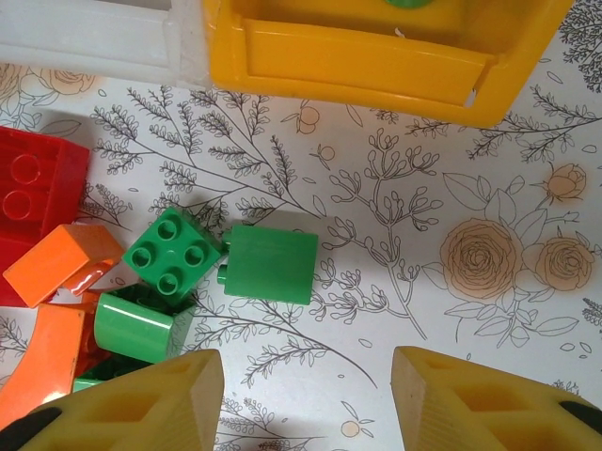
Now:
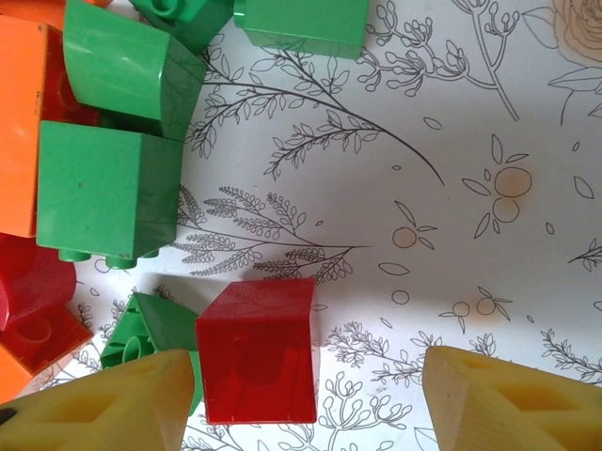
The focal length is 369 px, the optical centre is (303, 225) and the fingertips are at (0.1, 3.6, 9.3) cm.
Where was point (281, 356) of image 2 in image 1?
out of view
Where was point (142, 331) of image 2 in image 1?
out of view
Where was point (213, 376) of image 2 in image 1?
out of view
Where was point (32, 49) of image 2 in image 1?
[73, 327]
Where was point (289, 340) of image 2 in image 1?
out of view
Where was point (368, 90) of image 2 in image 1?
[317, 320]
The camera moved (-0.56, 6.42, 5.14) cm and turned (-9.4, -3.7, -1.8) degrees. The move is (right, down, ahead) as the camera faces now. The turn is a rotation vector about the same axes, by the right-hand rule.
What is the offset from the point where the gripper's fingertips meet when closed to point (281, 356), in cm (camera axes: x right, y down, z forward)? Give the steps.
Match in image 1: out of view, so can't triangulate
Estimated depth ≈ 10.0 cm
Right of the camera = (x − centre x) × depth ÷ focal length = (281 − 303) × 10.0 ÷ 369 = -0.6 cm
Down from the camera = (y − centre y) × depth ÷ focal length = (356 − 225) × 10.0 ÷ 369 = 3.6 cm
Offset = (right, down, depth) − fingertips = (-0.6, 3.6, 10.0) − (0.1, 3.6, 9.3) = (-0.7, 0.0, 0.7) cm
Would closing now pinch that exact spot? maybe
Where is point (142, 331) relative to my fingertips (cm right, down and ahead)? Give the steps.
Match in image 1: out of view, so can't triangulate
Estimated depth ≈ 13.6 cm
Right of the camera = (x − centre x) × depth ÷ focal length = (142 − 303) × 13.6 ÷ 369 = -5.9 cm
Down from the camera = (y − centre y) × depth ÷ focal length = (331 − 225) × 13.6 ÷ 369 = 3.9 cm
Offset = (right, down, depth) − fingertips = (-5.9, 3.9, 13.6) − (0.1, 3.6, 9.3) = (-6.0, 0.3, 4.3) cm
Would closing now pinch that exact spot? no
